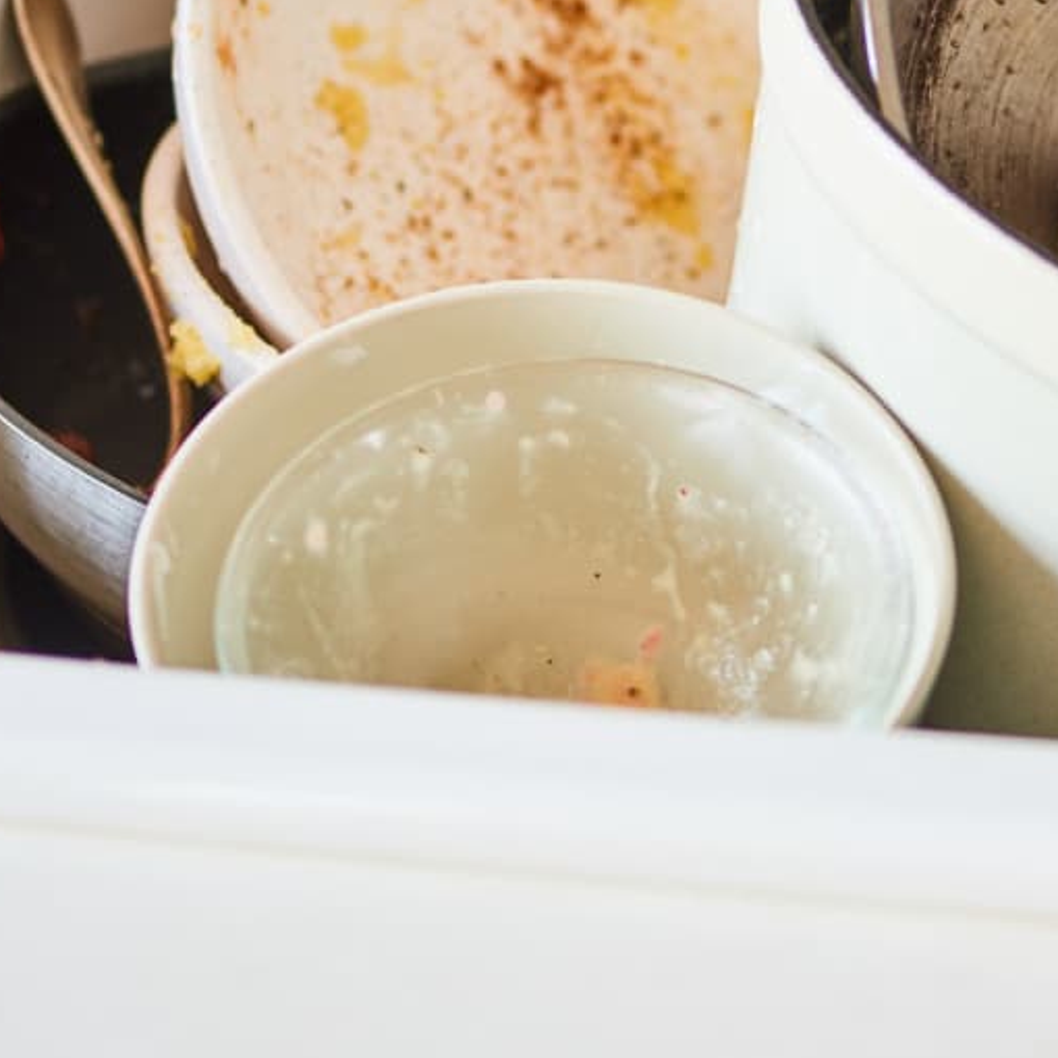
Which is farther from the spot the photo was taken from, the dirty white bowl at (x=554, y=511) or the white plate with crumbs at (x=480, y=1)? Tell me briefly.
Answer: The white plate with crumbs is farther.
how long is the thing, the dirty white bowl at (x=554, y=511)
Tell me briefly.
Answer: It comes to about 14.1 centimetres.
